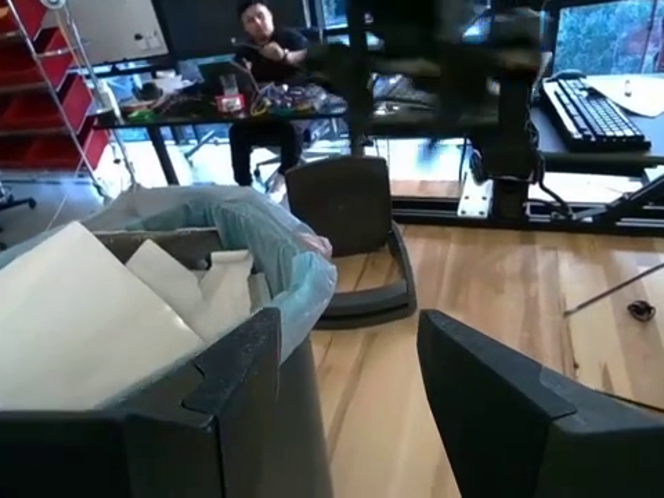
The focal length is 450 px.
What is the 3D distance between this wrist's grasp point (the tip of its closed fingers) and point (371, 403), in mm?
433

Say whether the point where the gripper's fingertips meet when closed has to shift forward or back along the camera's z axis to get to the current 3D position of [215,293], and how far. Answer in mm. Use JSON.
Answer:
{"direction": "forward", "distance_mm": 208}

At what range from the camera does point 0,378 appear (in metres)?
0.243

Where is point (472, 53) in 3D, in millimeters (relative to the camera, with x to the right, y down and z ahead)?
(106, -148, 345)

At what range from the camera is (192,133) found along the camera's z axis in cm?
362.8

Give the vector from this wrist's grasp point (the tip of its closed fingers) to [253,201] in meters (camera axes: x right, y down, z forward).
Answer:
(-0.061, -0.054, 0.210)

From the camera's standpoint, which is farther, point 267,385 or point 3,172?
point 3,172

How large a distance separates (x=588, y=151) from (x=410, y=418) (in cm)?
77.0

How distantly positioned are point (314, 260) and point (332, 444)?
30.3cm

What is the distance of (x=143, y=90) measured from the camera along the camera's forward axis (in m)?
2.796

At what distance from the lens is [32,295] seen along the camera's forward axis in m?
0.270

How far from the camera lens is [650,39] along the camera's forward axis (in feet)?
8.460

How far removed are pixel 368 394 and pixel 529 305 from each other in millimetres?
253

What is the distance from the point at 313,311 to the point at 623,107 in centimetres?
119.3

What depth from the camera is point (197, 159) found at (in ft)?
11.735

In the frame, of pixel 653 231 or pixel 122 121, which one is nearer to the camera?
pixel 653 231

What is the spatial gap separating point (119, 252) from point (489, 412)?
0.304 m

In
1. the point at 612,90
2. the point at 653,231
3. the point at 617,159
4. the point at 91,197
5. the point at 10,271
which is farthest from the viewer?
the point at 91,197

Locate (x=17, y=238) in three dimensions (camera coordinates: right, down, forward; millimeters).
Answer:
(-2222, -73, 3027)

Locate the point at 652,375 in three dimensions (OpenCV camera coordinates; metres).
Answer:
(0.344, 0.136, 0.492)

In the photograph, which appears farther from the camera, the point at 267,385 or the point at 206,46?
the point at 206,46

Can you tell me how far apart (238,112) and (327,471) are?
217.2 cm

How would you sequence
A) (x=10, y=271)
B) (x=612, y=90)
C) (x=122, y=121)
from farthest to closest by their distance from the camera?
(x=122, y=121) > (x=612, y=90) > (x=10, y=271)

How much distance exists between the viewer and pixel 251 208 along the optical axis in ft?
1.051

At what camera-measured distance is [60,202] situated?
11.159ft

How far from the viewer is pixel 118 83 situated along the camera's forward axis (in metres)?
3.072

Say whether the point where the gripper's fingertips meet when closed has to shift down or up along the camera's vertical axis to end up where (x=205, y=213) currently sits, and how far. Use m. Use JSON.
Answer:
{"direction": "up", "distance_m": 0.048}
